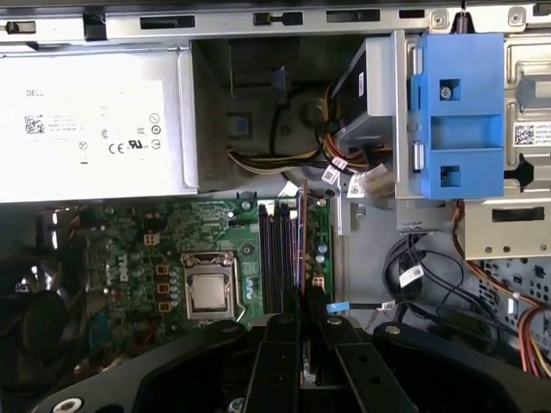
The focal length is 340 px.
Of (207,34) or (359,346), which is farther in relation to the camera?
(207,34)

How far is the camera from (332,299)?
0.343 metres

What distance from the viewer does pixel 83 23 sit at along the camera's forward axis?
0.548ft

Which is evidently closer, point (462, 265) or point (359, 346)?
point (359, 346)

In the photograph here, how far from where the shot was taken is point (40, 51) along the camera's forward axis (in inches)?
6.92

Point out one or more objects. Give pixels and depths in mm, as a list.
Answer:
- CPU socket [208,293]: 328 mm

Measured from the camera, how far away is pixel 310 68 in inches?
10.31

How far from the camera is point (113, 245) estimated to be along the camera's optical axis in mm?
329

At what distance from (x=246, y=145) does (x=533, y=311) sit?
10.42 inches

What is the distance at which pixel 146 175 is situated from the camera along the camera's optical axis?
0.599 feet

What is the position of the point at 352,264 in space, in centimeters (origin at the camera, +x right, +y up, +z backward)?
(7.8, -5.6, -34.9)

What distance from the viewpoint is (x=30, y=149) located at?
0.593 feet

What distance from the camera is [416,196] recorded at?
18.2 cm

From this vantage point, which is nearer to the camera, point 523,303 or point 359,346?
point 359,346

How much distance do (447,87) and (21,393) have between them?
0.305 meters

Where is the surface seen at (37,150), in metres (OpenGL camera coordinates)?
(-0.128, 0.032, -0.181)

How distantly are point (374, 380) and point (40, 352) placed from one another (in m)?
0.241

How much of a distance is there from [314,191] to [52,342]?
9.73 inches
